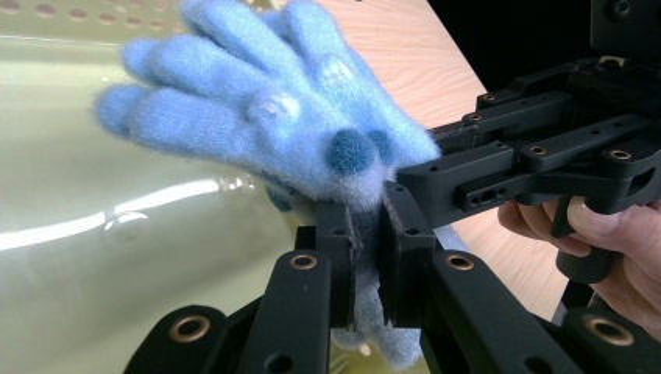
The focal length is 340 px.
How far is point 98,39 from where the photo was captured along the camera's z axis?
220 mm

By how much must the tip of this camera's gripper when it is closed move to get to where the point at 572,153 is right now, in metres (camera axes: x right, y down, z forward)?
(0.073, -0.019, 0.001)

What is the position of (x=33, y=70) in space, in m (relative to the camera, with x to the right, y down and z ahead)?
(-0.172, -0.067, 0.195)

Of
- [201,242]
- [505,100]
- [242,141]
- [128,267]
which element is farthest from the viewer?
[201,242]

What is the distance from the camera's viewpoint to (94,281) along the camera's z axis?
171 millimetres

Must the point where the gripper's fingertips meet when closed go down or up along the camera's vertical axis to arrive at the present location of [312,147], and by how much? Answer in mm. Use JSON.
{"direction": "up", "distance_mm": 18}

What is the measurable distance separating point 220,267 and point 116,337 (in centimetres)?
6.2

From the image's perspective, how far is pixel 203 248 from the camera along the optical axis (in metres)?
0.21

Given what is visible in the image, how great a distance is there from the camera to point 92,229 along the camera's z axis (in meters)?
0.18

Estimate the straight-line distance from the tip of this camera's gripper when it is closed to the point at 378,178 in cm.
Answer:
1.8

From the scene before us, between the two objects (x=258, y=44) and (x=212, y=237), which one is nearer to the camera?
(x=258, y=44)

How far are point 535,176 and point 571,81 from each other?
71mm

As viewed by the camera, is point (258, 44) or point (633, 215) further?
point (633, 215)

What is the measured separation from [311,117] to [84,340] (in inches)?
6.28

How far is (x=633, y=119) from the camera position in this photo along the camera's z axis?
12.4cm

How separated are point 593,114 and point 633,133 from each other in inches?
1.15

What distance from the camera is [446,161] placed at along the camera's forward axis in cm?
10.6

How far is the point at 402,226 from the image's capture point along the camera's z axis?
7.6cm

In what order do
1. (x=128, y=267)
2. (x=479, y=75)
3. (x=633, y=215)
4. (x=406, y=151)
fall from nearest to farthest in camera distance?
(x=406, y=151) → (x=633, y=215) → (x=128, y=267) → (x=479, y=75)

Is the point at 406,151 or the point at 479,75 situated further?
the point at 479,75

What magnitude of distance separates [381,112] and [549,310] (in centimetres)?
43.4

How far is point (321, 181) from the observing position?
0.300 ft

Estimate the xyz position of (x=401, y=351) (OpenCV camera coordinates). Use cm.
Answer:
(1.9, 4.4, 9.0)

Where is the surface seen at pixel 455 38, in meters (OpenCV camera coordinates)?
(0.262, -0.312, 0.705)

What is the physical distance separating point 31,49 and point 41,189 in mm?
90

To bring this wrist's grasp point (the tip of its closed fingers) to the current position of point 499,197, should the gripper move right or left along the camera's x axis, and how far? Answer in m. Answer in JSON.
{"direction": "right", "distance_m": 0.049}

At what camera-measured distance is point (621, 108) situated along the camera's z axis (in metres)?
0.14
